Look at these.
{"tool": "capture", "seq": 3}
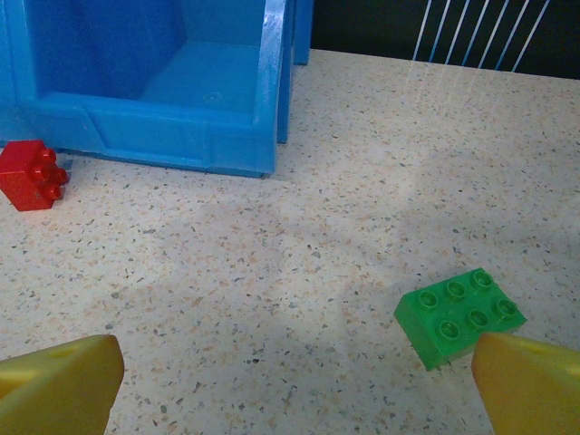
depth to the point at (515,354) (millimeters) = 77
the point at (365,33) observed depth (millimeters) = 401
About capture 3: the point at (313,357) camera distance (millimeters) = 167
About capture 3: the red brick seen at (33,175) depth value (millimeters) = 208
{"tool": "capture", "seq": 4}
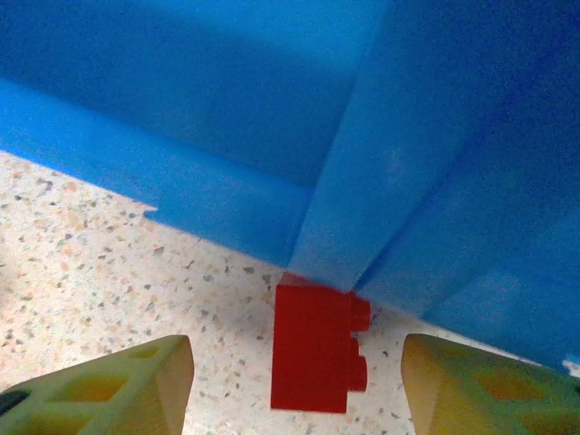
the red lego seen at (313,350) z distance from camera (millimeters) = 88
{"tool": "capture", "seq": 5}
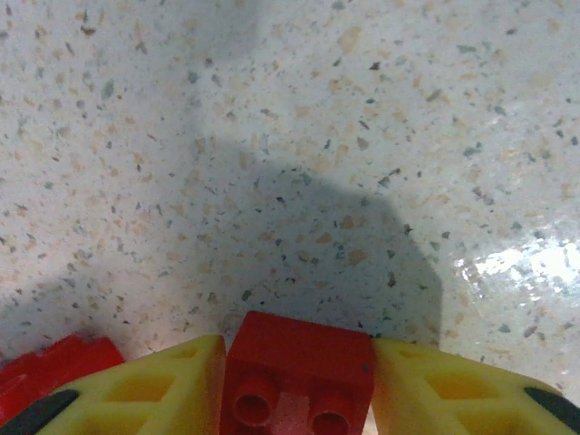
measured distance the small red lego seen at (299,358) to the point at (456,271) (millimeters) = 41
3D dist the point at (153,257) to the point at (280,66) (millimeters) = 56
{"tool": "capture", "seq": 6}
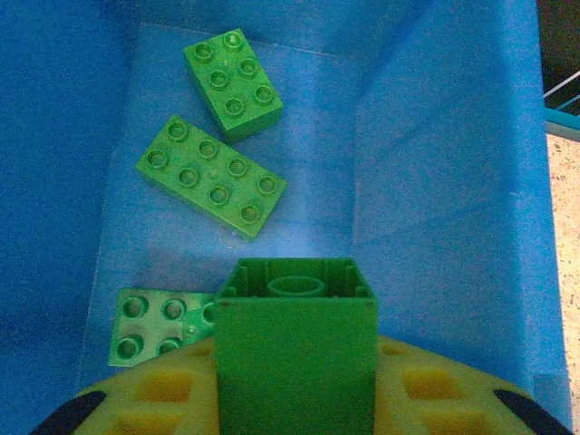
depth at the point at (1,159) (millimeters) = 106
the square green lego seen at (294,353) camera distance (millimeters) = 67
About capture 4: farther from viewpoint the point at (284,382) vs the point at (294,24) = point at (294,24)
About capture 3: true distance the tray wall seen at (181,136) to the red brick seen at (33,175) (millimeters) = 91
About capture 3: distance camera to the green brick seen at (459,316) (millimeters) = 163
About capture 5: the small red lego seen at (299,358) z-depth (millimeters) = 78
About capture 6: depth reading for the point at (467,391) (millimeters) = 63
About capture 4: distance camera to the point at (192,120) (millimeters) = 122
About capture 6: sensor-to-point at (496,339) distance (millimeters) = 85
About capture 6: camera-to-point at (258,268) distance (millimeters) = 94
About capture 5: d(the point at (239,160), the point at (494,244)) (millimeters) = 60
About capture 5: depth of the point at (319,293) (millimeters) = 88
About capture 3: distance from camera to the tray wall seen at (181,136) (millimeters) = 208
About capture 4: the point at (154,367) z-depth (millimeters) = 72
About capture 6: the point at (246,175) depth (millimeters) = 168
